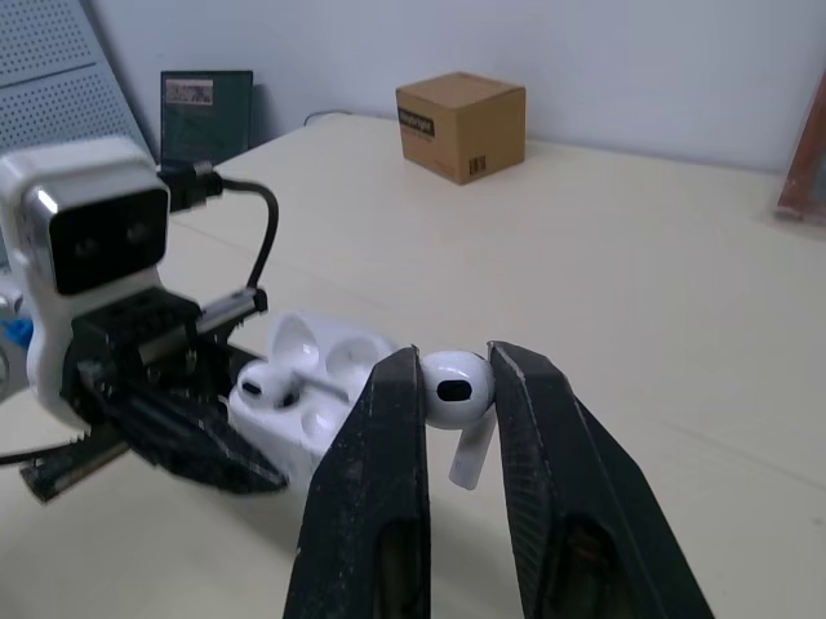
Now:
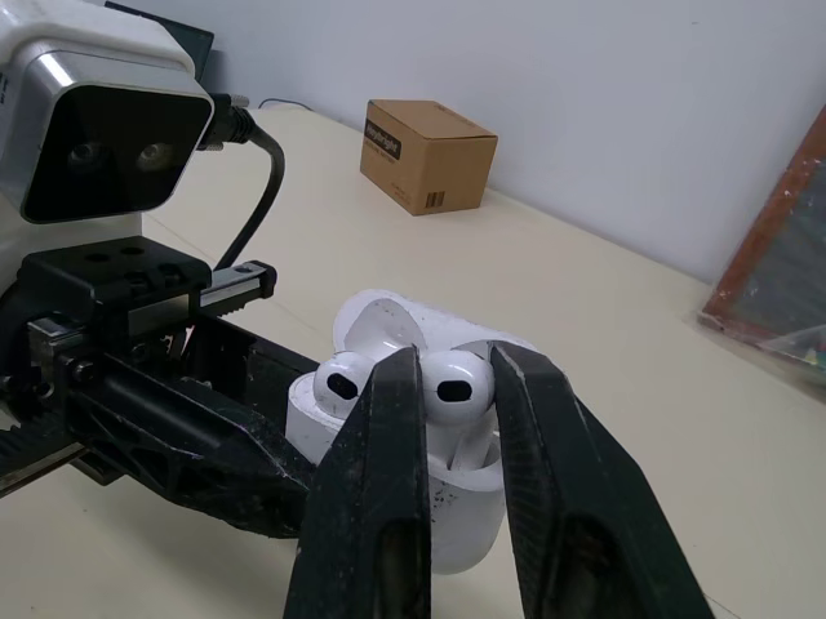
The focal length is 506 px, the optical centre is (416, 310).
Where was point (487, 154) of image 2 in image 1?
[518, 107]
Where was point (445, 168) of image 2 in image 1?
[479, 132]
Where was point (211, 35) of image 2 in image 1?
[250, 73]
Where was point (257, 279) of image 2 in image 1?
moved
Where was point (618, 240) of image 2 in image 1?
[675, 156]
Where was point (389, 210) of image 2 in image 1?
[435, 187]
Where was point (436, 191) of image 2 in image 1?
[477, 156]
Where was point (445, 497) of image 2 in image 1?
hidden
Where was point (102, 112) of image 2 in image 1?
moved
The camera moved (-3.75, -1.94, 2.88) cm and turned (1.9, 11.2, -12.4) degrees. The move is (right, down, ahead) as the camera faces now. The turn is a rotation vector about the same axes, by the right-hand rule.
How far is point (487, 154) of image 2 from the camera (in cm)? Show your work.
Same point in image 1: (518, 107)
Lens distortion: small
Corrected for the turn = (518, 107) rotated by (-1.9, -11.2, 12.4) degrees = (455, 146)
Disparity in x = 455 - 487 = -32 px
Pixels from centre = 455 - 416 = 39 px
Depth = (focal length × move right - pixels from centre × move ahead) / disparity = (506 × (-3.75) - 39 × 2.88) / (-32) = (-1897.5 - 112.32) / (-32) = -2009.82 / (-32) = 62.8 cm
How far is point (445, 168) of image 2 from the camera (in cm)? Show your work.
Same point in image 1: (479, 132)
Lens distortion: small
Corrected for the turn = (479, 132) rotated by (-1.9, -11.2, 12.4) degrees = (414, 159)
Disparity in x = 414 - 445 = -31 px
Pixels from centre = 414 - 416 = -2 px
Depth = (focal length × move right - pixels from centre × move ahead) / disparity = (506 × (-3.75) - (-2) × 2.88) / (-31) = (-1897.5 - (-5.76)) / (-31) = -1891.74 / (-31) = 61.0 cm
